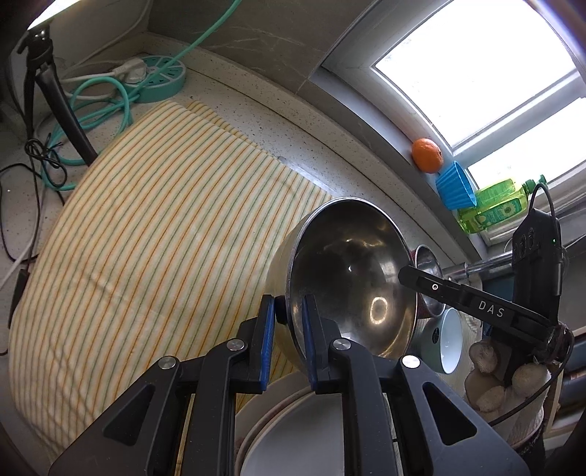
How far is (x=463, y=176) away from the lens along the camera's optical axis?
1.341 ft

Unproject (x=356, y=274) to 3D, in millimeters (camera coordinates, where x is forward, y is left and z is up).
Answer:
(194, -60, -28)

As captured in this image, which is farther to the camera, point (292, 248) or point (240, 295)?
point (240, 295)

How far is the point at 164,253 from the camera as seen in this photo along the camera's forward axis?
0.175 metres

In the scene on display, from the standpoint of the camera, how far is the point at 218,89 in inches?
12.18

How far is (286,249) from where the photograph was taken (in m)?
0.131

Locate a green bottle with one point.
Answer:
[494,205]

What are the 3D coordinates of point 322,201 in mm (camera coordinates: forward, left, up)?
(288, -44, 54)

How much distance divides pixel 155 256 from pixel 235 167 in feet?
0.434

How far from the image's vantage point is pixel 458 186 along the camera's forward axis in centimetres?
35.8

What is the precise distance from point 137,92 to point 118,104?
0.033 metres

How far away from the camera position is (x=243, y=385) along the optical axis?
0.064 meters

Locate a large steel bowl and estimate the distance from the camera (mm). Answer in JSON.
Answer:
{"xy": [352, 278], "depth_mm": 192}

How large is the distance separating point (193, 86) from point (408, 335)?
1.480ft

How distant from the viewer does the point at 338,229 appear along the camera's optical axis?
18.3cm

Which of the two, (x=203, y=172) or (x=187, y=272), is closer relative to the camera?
(x=187, y=272)

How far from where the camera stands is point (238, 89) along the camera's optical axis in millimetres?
324

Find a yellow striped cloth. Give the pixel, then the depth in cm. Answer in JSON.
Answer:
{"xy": [154, 238], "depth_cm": 17.4}

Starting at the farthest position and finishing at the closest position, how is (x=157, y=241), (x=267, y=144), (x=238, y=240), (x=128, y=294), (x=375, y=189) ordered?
(x=375, y=189)
(x=267, y=144)
(x=238, y=240)
(x=157, y=241)
(x=128, y=294)

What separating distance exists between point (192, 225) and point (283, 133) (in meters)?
0.237

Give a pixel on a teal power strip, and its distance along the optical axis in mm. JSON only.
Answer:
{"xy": [161, 79], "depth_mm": 228}
